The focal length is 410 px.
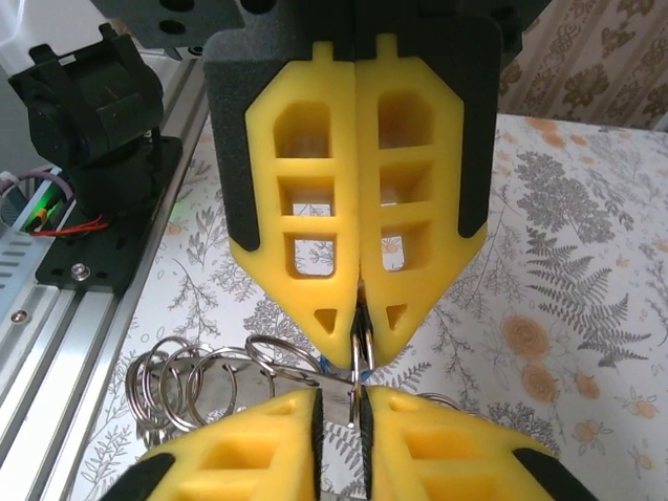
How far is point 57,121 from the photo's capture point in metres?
0.268

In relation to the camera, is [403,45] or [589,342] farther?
[589,342]

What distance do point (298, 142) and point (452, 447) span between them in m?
0.064

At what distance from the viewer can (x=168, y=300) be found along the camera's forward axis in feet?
1.082

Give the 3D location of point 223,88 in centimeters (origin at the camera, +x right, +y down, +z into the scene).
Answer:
(-1.9, -2.8, 7.1)

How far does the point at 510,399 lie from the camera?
1.006 ft

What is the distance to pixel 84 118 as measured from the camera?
10.63 inches

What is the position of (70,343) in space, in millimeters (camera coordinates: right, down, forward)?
(-194, 68, 299)

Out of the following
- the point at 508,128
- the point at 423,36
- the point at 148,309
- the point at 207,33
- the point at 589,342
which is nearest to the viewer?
the point at 423,36

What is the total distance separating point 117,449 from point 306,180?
10.36 inches

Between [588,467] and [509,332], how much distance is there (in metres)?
0.108

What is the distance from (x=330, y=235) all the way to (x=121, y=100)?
10.78 inches

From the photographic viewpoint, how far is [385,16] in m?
0.068

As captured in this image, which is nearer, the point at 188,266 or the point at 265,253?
the point at 265,253

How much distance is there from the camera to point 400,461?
6.1cm

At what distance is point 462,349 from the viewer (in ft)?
1.083

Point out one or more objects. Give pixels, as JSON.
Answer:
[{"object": "keyring", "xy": [356, 350]}]

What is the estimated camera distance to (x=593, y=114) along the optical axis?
0.665m
